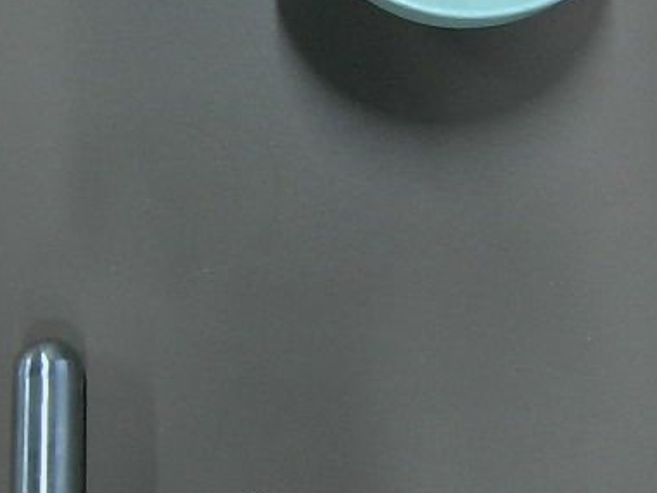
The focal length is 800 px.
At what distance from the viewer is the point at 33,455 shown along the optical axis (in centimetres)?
29.1

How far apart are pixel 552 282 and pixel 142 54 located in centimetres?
18.5

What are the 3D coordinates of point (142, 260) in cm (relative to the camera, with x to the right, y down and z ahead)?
(-7.2, 0.5, 31.2)

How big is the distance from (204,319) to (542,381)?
5.10 inches

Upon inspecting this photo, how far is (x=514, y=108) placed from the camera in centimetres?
31.2

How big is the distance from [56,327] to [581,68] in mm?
229

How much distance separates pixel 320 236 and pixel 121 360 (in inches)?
3.51

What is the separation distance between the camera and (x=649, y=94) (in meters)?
0.310

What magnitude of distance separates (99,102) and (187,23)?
48 mm

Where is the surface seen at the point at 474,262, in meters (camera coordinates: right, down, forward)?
(0.056, 0.006, 0.308)

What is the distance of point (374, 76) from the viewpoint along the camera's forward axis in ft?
1.033

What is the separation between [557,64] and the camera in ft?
1.026

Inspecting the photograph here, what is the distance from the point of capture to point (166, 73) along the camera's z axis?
318mm

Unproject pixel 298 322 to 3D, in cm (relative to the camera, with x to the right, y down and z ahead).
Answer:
(-1.1, 2.9, 30.9)

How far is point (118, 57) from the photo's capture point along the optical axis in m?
0.319

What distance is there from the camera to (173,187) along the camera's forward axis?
31.4 cm

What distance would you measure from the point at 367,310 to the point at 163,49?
13.2 centimetres

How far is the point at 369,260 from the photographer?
30.9 cm
